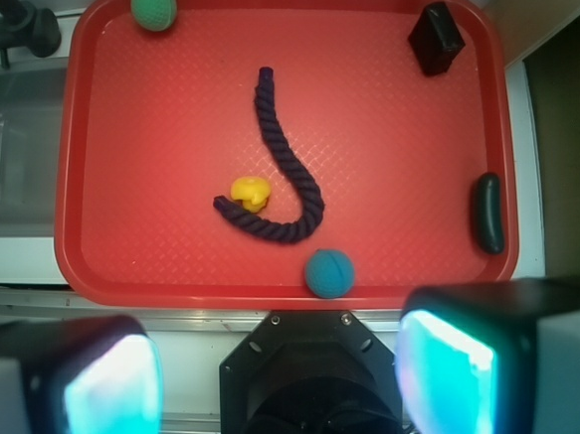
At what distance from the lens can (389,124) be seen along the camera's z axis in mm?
313

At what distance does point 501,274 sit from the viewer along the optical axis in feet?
0.952

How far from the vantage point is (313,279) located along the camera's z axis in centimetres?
27.5

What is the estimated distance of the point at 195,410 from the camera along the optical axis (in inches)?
11.43

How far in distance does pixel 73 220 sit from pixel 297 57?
0.261m

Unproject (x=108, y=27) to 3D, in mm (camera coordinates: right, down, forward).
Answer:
(-182, -192, 311)

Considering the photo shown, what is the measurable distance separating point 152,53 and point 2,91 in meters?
0.171

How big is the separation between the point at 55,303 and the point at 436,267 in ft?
1.183

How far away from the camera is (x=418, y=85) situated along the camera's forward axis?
1.040 ft

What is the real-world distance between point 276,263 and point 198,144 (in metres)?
0.132

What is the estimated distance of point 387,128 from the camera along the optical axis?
31.3 cm

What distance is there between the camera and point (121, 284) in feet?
0.943

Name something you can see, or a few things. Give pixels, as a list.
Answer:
- black box (435, 38)

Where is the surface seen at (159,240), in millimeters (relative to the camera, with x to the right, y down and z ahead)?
(-119, 22, 295)

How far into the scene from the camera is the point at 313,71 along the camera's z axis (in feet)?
1.032
